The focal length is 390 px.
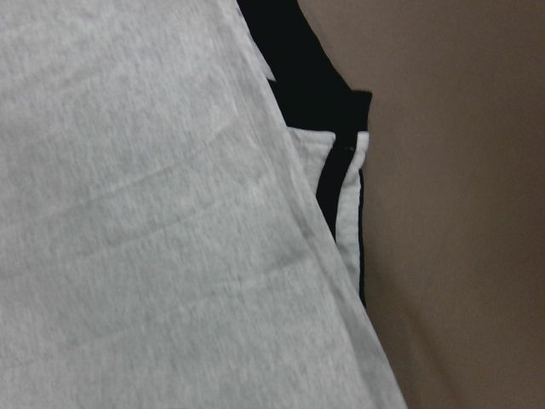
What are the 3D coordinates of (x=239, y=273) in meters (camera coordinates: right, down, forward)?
(-0.016, 0.034, 0.189)

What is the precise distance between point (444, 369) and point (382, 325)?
0.115 feet

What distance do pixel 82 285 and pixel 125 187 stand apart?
0.172 ft

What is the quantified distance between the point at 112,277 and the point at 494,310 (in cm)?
18.5

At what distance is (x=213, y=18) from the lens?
0.672 feet

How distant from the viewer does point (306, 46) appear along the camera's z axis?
202 mm

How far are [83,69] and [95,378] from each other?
15.5 centimetres

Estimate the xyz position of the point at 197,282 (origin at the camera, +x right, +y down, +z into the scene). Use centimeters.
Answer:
(-3.7, 3.8, 18.9)

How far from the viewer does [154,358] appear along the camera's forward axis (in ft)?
0.612

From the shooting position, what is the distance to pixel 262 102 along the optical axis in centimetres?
19.7

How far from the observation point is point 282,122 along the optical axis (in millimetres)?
195

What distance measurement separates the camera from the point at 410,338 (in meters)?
0.188

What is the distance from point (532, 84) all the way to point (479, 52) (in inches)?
1.22

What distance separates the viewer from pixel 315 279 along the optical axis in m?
0.184

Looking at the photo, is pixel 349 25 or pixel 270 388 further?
pixel 349 25

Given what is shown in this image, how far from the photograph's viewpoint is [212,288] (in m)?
0.189

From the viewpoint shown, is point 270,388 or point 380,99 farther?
point 380,99

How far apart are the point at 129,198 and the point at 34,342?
82 mm

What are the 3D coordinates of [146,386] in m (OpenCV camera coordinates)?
(-0.060, 0.086, 0.184)

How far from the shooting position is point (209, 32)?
8.04 inches
